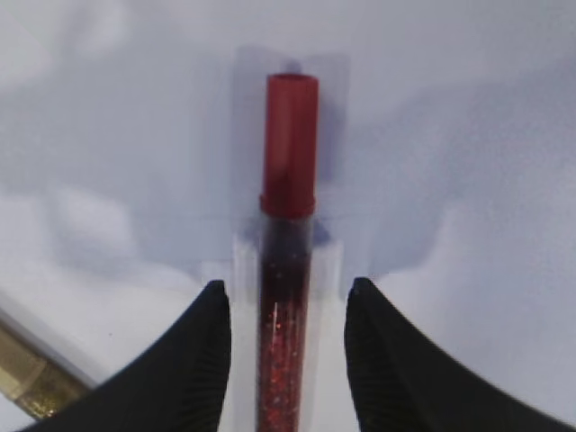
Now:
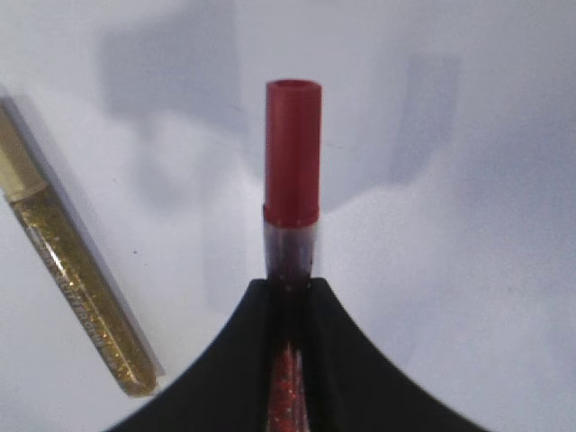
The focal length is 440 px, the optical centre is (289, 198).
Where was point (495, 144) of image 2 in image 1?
[527, 150]
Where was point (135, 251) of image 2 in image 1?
hidden
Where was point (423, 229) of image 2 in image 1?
[475, 274]
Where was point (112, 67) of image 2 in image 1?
[54, 228]
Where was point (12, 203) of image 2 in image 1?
[15, 401]
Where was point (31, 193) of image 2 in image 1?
[30, 382]
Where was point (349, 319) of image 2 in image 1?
on the gripper
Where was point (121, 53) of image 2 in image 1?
[55, 211]
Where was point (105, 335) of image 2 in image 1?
out of view
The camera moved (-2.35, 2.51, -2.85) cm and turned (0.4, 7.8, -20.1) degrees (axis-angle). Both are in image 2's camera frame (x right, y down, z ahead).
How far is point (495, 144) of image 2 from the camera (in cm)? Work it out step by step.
Match in image 1: (527, 150)
Lens distortion: small
Corrected for the turn = (527, 150) rotated by (-0.4, -7.8, 20.1) degrees = (457, 225)
Parallax in y = 225 - 144 = 81 px
Pixels from centre = 225 - 198 = 27 px
Depth = (focal length · move down - pixels from centre · move ahead) / parallax = (440 · 2.51 - 27 · (-2.85)) / 81 = (1104.4 - (-76.95)) / 81 = 1181.35 / 81 = 14.6 cm
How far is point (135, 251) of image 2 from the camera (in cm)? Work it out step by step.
Match in image 1: hidden, so can't triangulate
Depth ≈ 17.1 cm
